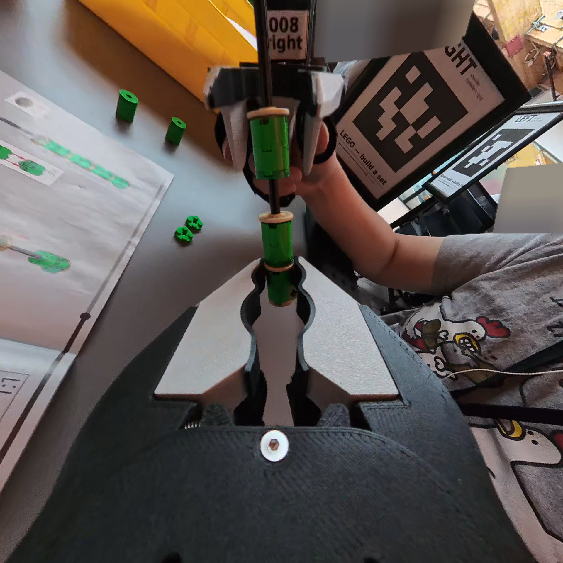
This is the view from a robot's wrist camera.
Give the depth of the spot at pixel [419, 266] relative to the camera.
The spot at pixel [419, 266] is at a depth of 38.7 centimetres.
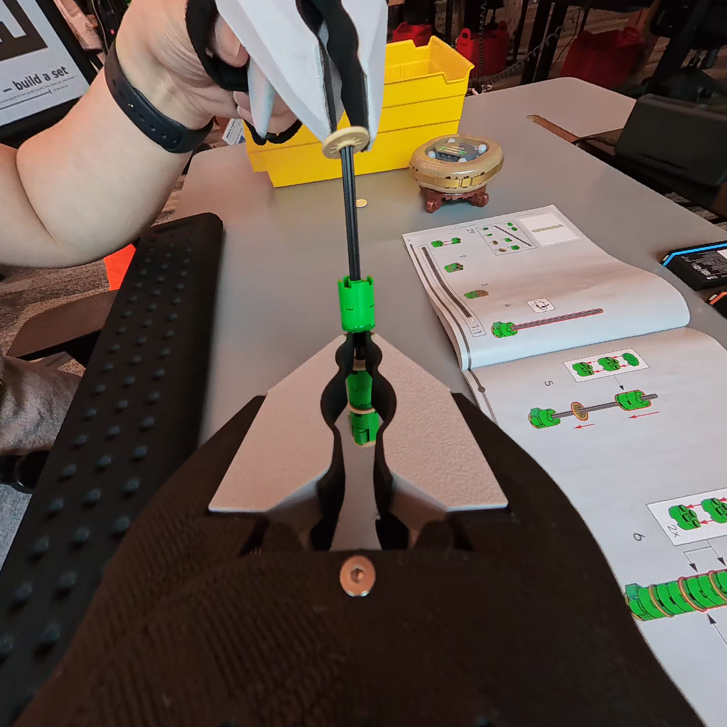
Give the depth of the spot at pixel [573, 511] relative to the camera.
The spot at pixel [573, 511] is at a depth of 6.4 centimetres.
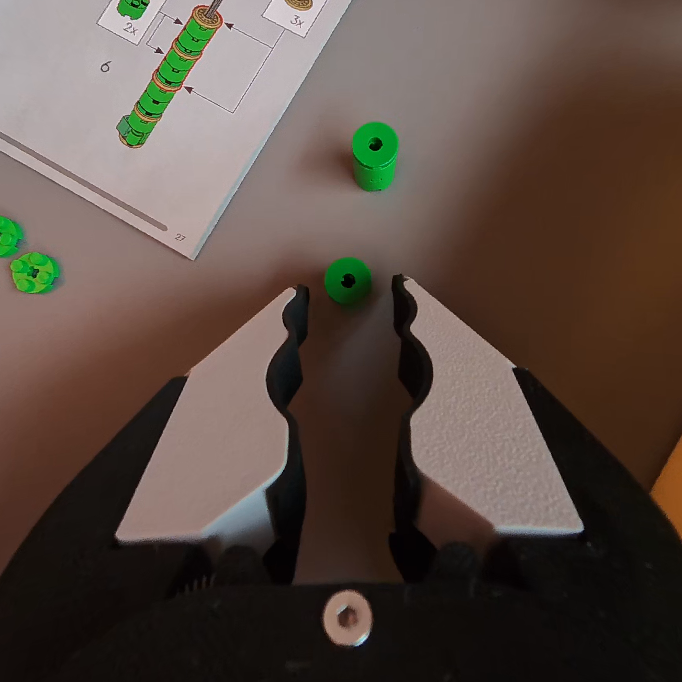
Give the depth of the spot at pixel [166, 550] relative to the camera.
The spot at pixel [166, 550] is at a depth of 6.3 centimetres.
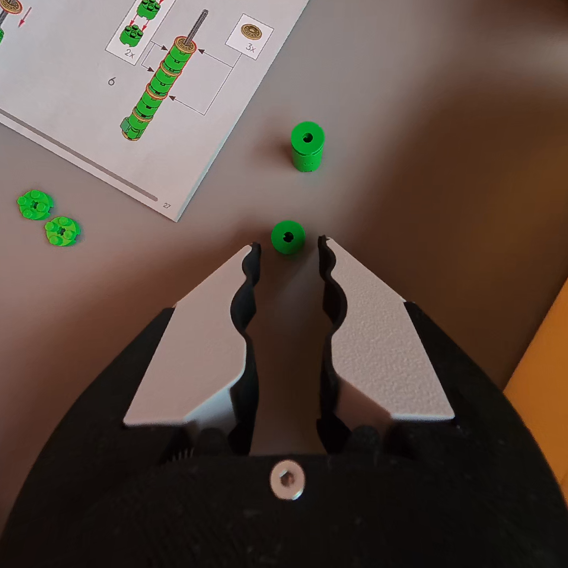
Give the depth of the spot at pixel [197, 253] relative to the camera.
The spot at pixel [197, 253] is at a depth of 16.2 centimetres.
